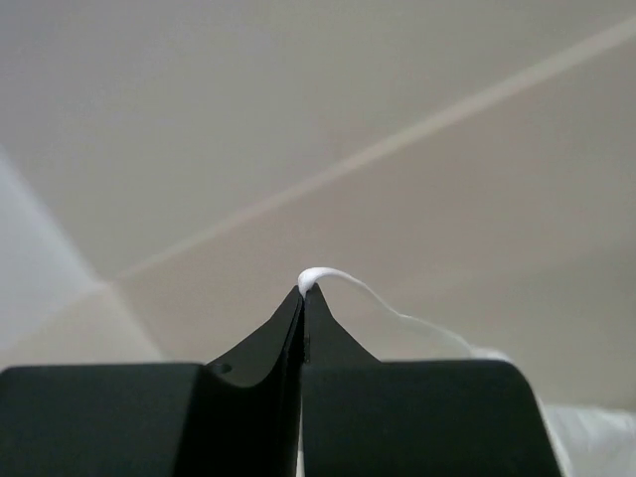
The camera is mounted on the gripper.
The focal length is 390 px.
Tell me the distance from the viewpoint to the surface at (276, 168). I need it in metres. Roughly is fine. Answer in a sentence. Looking through the camera, the surface at (276, 168) is about 0.63 m away.
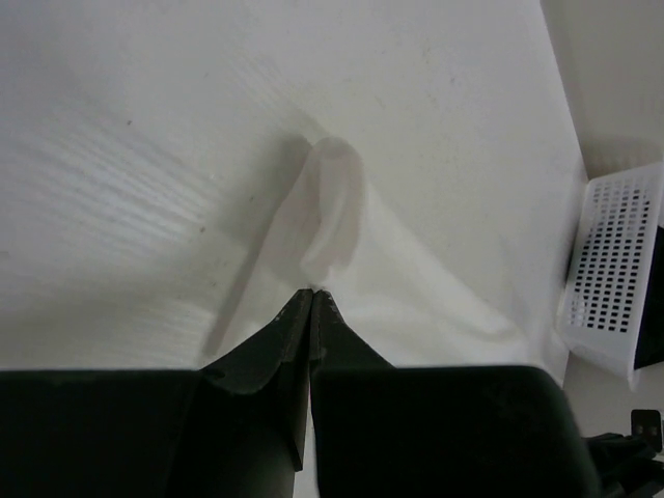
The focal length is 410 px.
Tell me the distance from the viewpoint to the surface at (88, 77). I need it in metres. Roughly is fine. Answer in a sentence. Looking through the camera, the surface at (88, 77) is about 0.13 m away.
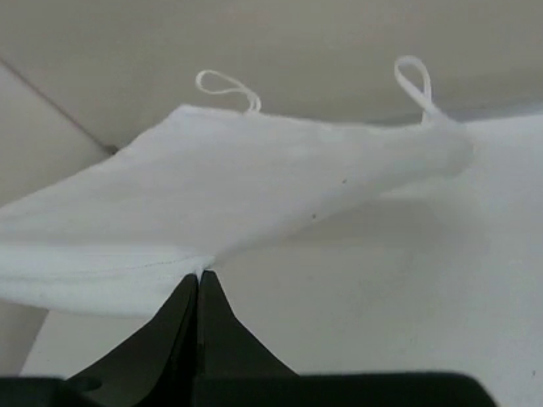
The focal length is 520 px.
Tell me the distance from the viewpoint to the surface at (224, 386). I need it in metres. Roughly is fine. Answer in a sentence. Looking through the camera, the surface at (224, 386) is about 0.03 m away.
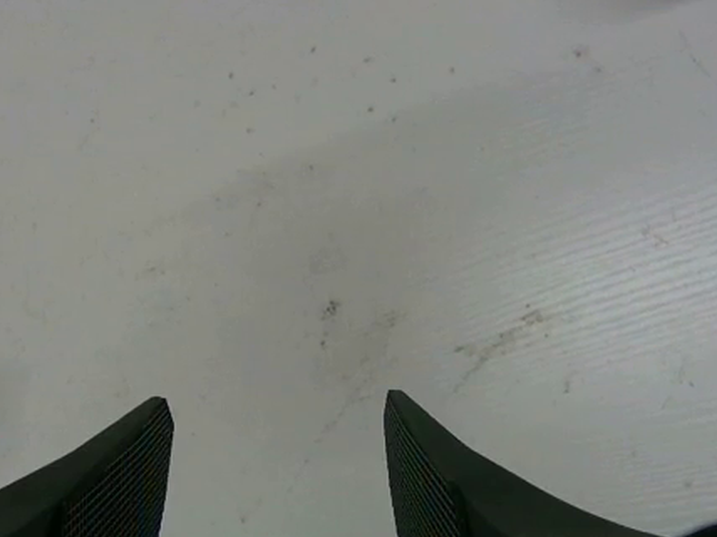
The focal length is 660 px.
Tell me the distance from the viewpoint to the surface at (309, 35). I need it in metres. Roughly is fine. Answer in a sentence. Looking through the camera, the surface at (309, 35) is about 0.38 m away.
